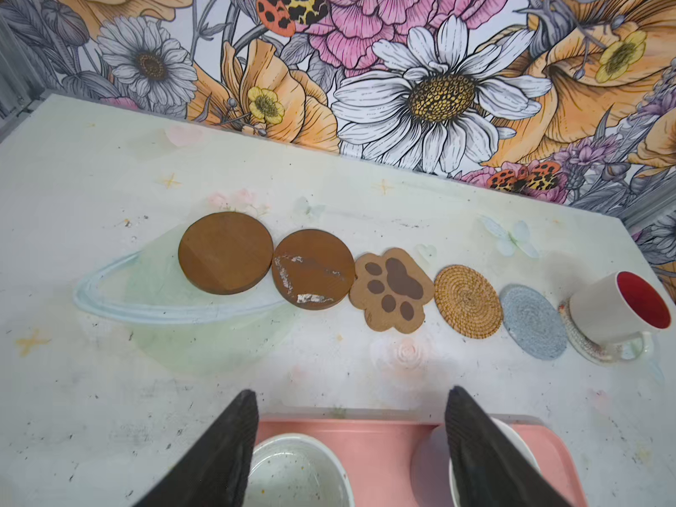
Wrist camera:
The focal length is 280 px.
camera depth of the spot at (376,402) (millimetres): 319
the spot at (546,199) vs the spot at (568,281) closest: spot at (568,281)
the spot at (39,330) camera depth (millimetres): 292
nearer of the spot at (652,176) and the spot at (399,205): spot at (399,205)
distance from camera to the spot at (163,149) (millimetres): 437
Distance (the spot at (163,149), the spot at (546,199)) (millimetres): 760
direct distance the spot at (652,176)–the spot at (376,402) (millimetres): 731
